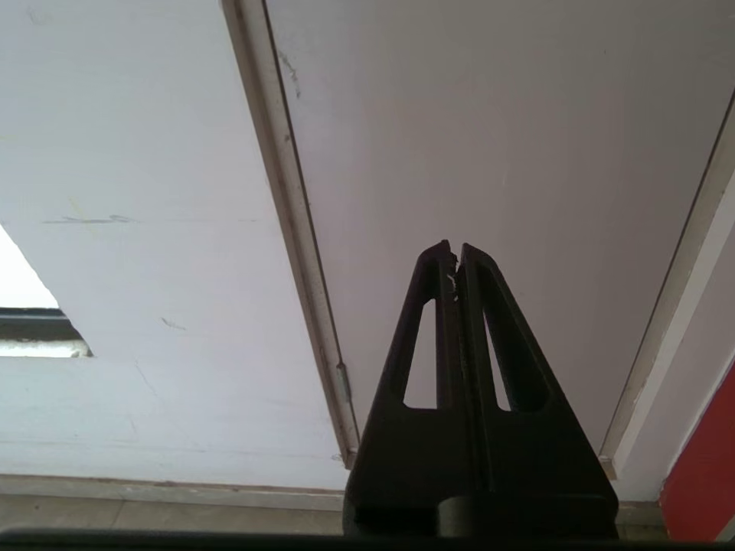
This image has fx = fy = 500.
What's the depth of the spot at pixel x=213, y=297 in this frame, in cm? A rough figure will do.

78

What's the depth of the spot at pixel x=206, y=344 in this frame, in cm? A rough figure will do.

86

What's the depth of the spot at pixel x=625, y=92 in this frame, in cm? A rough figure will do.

53

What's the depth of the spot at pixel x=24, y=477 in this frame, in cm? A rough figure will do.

128

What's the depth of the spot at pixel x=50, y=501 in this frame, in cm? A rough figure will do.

129

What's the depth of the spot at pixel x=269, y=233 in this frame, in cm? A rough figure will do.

69

